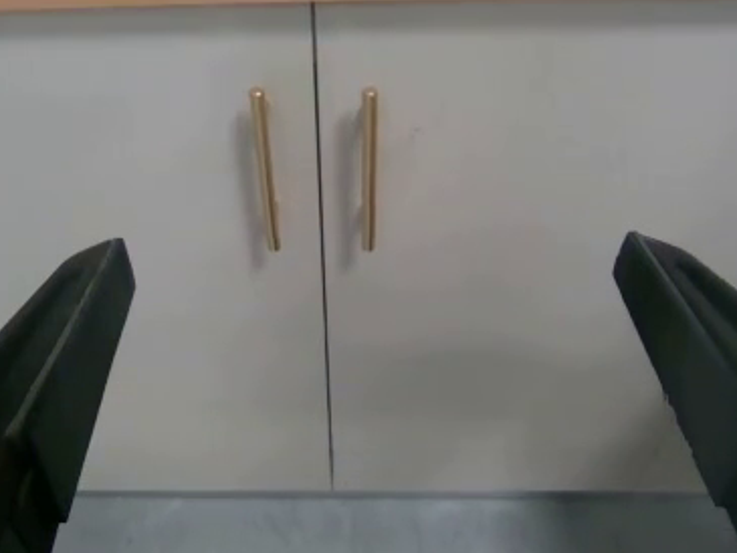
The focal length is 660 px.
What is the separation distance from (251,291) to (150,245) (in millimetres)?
107

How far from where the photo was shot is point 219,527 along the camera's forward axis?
0.99m

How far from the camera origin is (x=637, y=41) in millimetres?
484

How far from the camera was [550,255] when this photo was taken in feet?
2.07

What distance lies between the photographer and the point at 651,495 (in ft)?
3.47

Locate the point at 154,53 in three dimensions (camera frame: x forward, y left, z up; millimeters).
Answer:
(471, 156, 162)

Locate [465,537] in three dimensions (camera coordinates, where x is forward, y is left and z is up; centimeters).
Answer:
(100.1, -14.6, -39.8)

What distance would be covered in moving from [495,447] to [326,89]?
54.8cm

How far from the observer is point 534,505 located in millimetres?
1043

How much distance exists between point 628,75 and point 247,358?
457 mm

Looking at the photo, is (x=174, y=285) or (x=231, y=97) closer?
(x=231, y=97)

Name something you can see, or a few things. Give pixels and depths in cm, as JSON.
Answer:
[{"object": "cabinet doors", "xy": [493, 319], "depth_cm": 69.0}]

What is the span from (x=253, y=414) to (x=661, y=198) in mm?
503

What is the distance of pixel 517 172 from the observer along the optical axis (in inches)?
22.10

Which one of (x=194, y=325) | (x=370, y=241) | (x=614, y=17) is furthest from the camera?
(x=194, y=325)

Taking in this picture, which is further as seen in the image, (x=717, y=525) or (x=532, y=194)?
(x=717, y=525)

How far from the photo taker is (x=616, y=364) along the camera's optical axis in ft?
2.45

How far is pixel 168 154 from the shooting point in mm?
532
